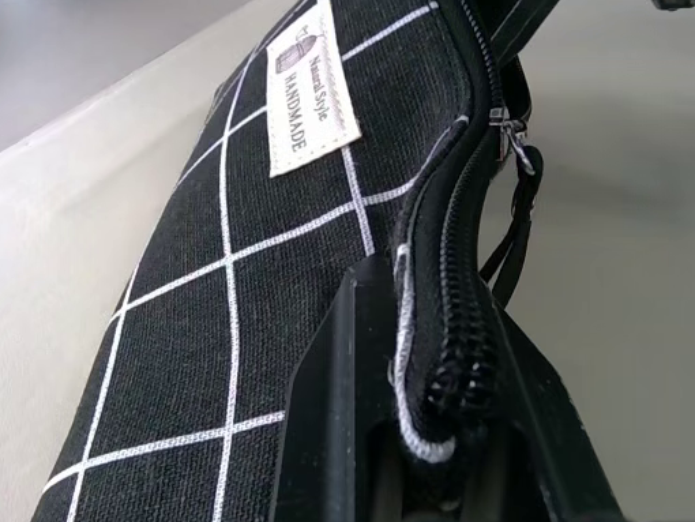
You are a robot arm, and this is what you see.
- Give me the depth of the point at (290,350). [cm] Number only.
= 10.5
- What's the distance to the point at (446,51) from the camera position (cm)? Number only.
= 11.2
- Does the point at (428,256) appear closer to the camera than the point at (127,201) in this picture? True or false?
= True.
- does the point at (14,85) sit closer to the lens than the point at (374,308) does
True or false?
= False.
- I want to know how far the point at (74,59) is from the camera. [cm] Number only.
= 29.5
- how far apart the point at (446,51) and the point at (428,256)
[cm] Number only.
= 6.0
